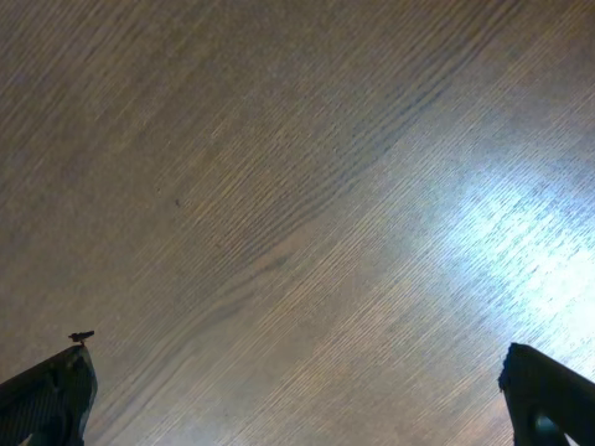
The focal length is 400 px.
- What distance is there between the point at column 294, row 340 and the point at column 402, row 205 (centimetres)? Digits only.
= 13.0
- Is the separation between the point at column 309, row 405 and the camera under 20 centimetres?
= no
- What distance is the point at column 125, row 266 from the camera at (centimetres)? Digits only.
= 28.3
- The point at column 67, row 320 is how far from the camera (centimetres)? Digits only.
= 28.8
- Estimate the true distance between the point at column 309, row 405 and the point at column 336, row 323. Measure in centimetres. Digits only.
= 7.4
